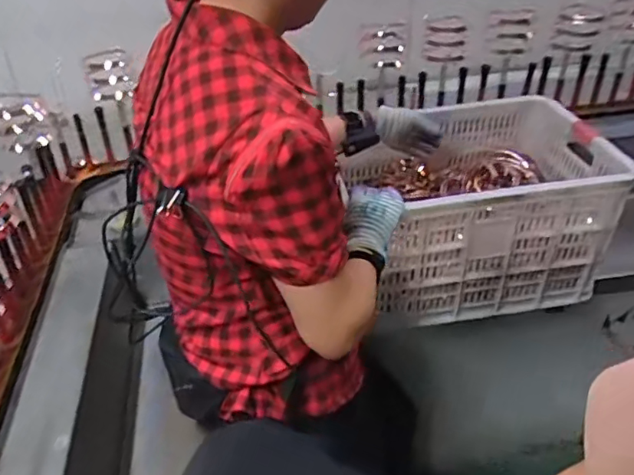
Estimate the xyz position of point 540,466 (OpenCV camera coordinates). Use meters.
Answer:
(0.537, 0.552, 1.351)

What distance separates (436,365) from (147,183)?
844 mm

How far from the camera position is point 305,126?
0.535m

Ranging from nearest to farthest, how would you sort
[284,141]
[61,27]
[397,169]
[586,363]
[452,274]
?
[284,141] → [452,274] → [397,169] → [586,363] → [61,27]

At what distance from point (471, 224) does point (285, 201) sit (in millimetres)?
459

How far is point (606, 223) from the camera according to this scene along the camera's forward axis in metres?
0.946

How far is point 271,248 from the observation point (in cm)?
58.5

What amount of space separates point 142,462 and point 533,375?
0.877 m

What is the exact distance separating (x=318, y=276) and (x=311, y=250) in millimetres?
32

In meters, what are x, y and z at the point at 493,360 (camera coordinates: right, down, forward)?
(0.394, 0.275, 1.247)

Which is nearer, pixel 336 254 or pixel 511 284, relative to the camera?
pixel 336 254

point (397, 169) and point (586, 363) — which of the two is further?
point (586, 363)

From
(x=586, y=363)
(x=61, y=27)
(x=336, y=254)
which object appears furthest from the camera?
(x=61, y=27)

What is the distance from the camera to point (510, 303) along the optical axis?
40.56 inches

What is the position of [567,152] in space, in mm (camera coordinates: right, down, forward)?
(459, -157, 1029)

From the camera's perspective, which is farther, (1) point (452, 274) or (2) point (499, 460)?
(2) point (499, 460)

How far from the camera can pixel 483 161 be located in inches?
40.10

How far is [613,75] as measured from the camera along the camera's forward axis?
3.931 feet

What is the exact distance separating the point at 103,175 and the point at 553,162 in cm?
94.3

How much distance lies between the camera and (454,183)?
3.357ft

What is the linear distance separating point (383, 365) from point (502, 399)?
0.992 feet

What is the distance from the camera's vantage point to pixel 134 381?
2.915 ft

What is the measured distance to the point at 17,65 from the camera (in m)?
1.556
